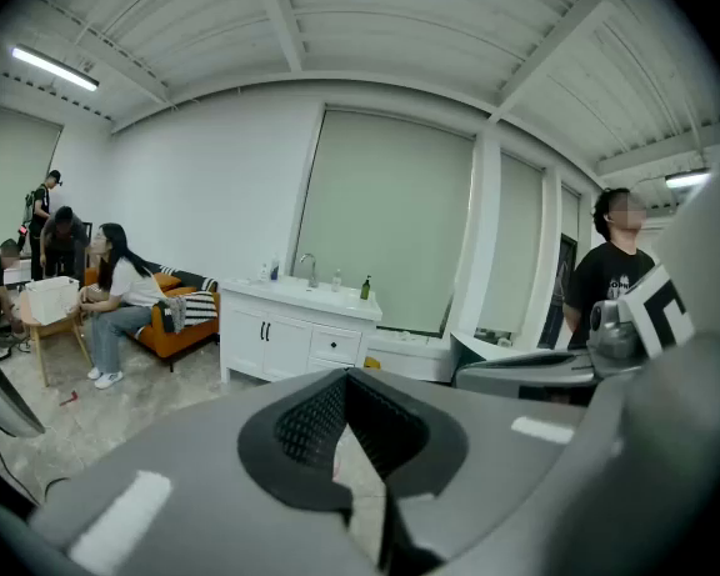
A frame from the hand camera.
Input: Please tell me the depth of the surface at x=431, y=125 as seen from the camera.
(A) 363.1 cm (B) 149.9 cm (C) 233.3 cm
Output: B
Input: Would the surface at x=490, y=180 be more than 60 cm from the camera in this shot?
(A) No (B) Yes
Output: B
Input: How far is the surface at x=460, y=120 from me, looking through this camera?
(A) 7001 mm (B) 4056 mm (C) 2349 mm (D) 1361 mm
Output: D
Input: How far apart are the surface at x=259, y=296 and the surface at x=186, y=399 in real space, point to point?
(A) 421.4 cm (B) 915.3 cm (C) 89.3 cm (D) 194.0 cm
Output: C
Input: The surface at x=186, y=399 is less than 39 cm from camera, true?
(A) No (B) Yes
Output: A
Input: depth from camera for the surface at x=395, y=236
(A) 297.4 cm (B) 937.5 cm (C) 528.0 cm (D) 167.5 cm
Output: D
